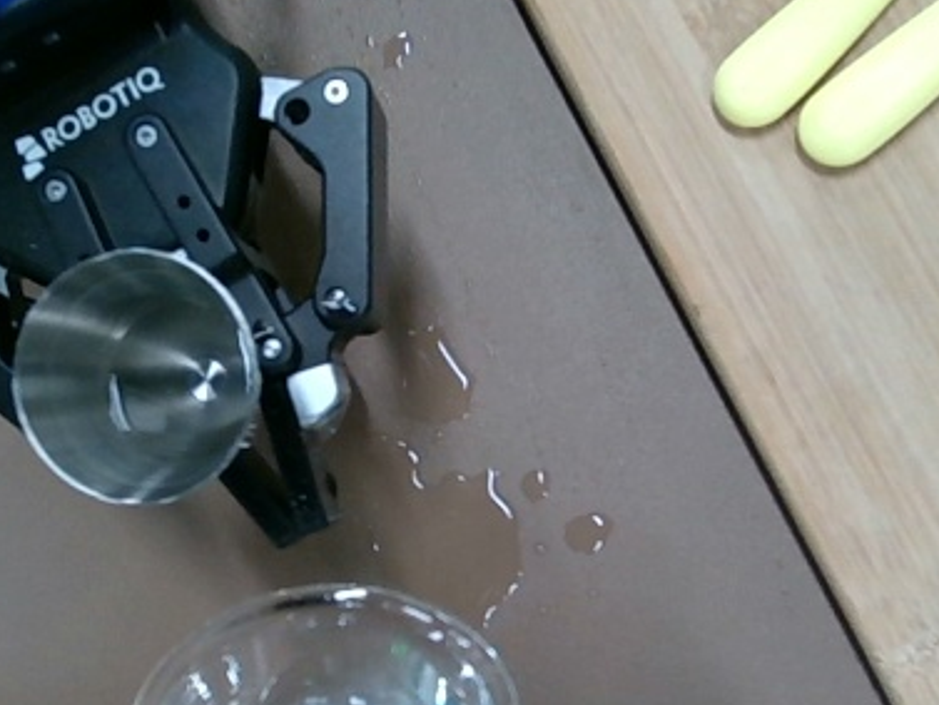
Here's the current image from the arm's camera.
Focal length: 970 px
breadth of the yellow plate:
not in view
